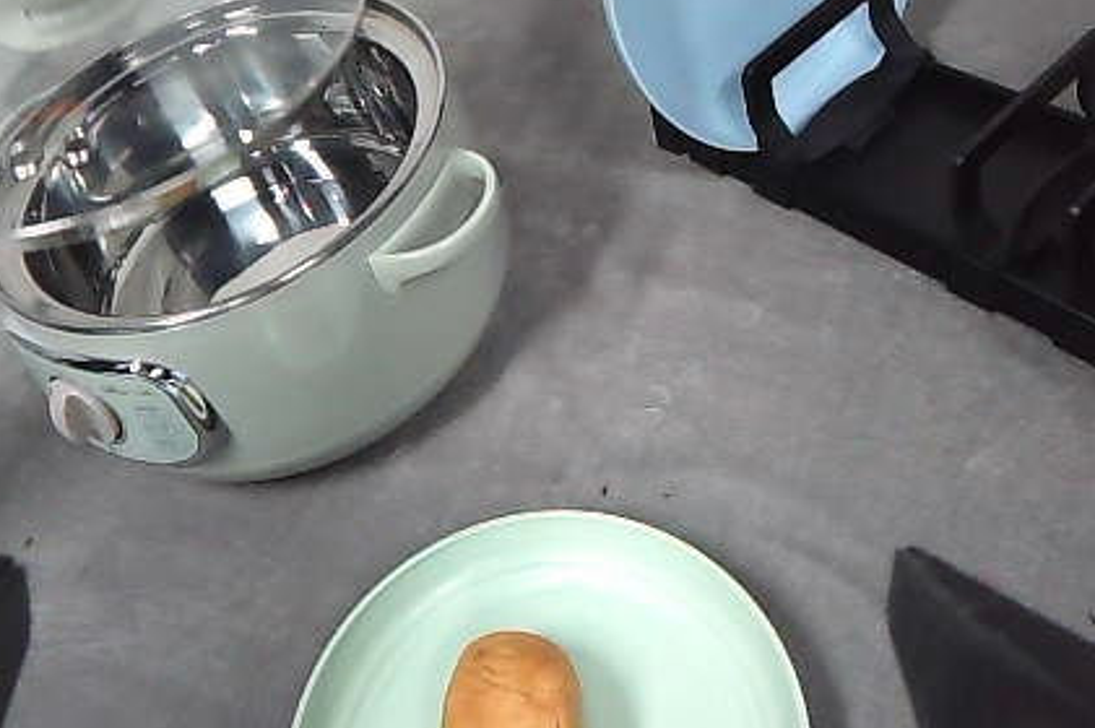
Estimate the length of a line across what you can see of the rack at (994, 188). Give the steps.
Actual size ~ 12.9 cm
Edges: (954, 293), (1088, 31)
Size in the image = sqrt((1088 - 954)**2 + (293 - 31)**2) = 294 px
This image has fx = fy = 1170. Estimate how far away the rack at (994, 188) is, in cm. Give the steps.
Depth = focal length * actual size / size in the image = 1170 * 12.9 / 294 = 51.3 cm
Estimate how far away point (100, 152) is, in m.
0.58
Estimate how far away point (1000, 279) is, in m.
0.53
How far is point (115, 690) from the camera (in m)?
0.54
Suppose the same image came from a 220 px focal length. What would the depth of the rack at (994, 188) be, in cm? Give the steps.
Depth = focal length * actual size / size in the image = 220 * 12.9 / 294 = 9.7 cm
